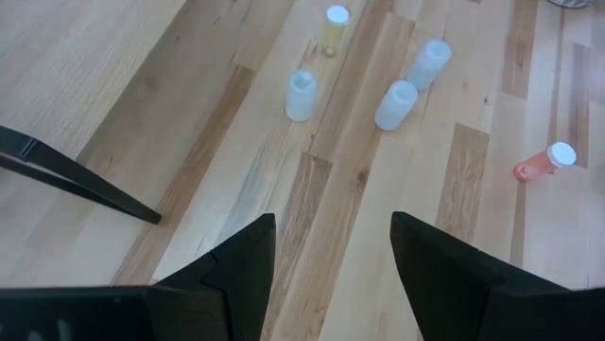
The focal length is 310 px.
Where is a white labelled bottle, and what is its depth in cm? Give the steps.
Location: (400, 98)
Opposite edges: (380, 128), (410, 83)
Span in the image = √((410 - 380)² + (128 - 83)²) = 54 px
True span ≈ 6.3 cm
Depth = focal length × true span / span in the image = 310 × 6.3 / 54 = 36.2 cm
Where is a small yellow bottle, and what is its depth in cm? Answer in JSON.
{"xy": [337, 13], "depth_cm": 36.2}
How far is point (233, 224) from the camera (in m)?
0.33
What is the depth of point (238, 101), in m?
0.38
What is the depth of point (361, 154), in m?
0.37
